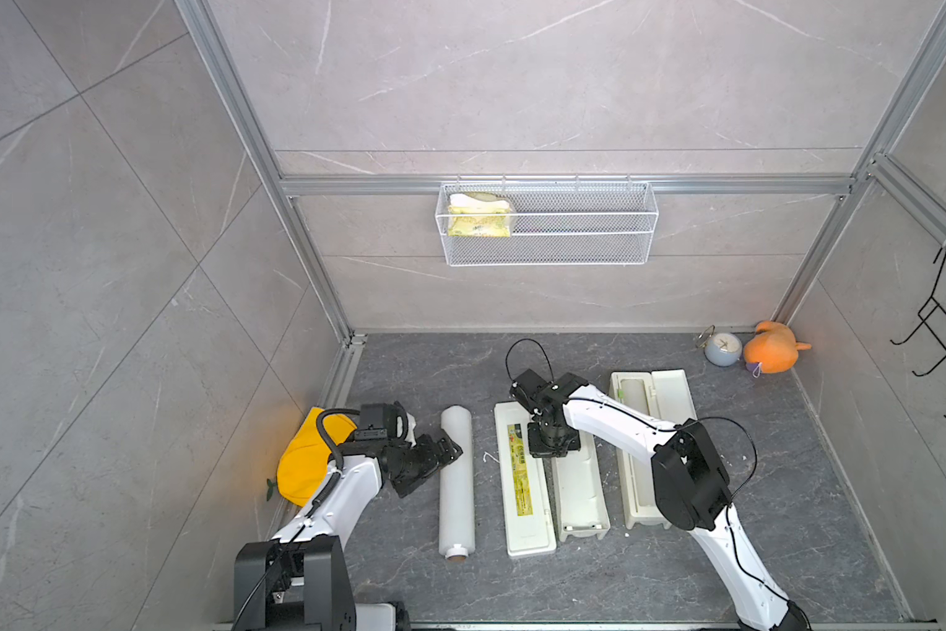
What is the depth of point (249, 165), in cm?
87.5
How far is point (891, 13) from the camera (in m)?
0.729
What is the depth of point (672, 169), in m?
0.923
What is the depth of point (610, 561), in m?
0.849
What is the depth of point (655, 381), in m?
1.029
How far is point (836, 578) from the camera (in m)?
0.832
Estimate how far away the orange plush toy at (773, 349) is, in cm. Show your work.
Real size ≈ 11.6 cm
Endpoints: (754, 333), (792, 365)
Apparent size = √((792 - 754)² + (365 - 333)²) = 50 px
Focal length ≈ 450 px
Depth = focal length · real size / apparent size = 450 · 11.6 / 50 = 104.4 cm
